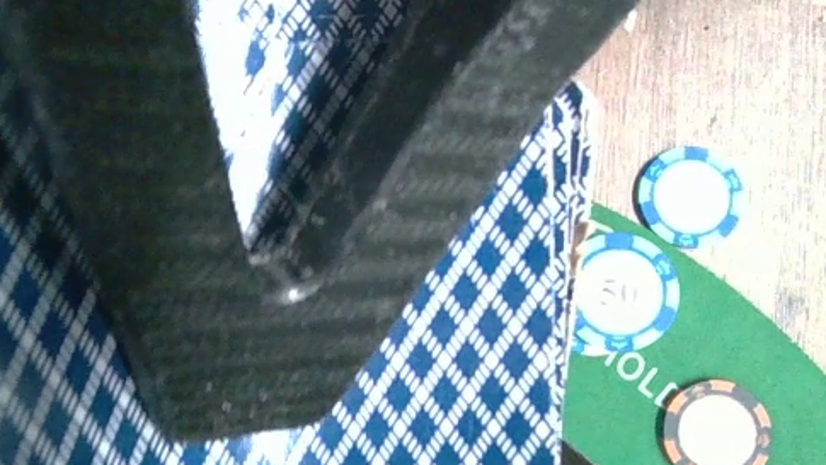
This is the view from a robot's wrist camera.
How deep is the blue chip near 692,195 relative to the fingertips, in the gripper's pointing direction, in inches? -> 7 in
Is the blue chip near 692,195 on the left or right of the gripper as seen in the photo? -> right
